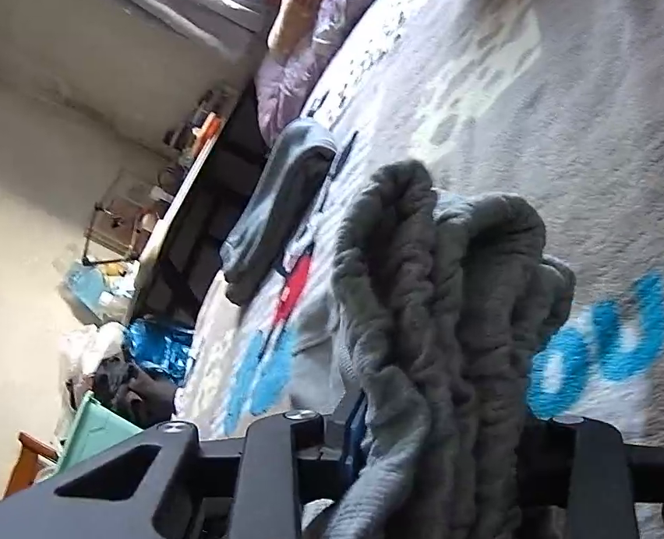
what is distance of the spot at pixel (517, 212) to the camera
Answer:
106 millimeters
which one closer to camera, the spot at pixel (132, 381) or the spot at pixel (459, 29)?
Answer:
the spot at pixel (459, 29)
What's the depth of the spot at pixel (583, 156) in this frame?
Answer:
204 millimeters
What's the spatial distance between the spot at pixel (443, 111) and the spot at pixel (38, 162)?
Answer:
2266 millimeters
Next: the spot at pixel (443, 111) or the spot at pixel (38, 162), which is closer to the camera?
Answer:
the spot at pixel (443, 111)
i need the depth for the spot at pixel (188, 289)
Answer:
1719 millimeters
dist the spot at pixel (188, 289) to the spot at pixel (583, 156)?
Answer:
1608 millimeters
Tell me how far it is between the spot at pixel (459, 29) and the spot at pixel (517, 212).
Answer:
401 millimeters
